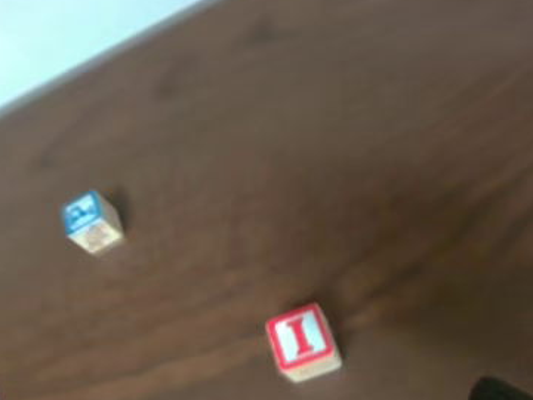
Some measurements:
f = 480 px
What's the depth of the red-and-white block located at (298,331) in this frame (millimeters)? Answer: I'd estimate 254 mm.
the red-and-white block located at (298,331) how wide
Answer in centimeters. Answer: About 3.1 cm, judging by the image.
